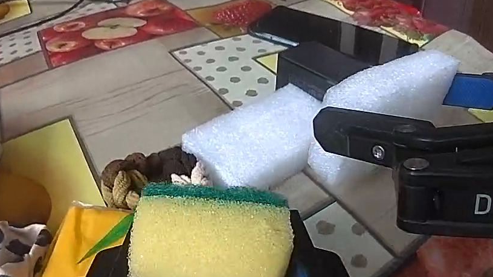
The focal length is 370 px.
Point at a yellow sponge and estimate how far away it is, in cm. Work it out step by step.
Pixel: (208, 253)
Opposite edges: (129, 251), (287, 265)
Size in the image = sqrt((287 - 129)^2 + (265 - 251)^2) = 159 px
True size ≈ 3.9 cm
Distance from the camera = focal length * true size / size in the image = 370 * 3.9 / 159 = 9.1 cm
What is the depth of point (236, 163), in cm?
19.0
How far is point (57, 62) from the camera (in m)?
0.323
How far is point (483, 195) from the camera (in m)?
0.075
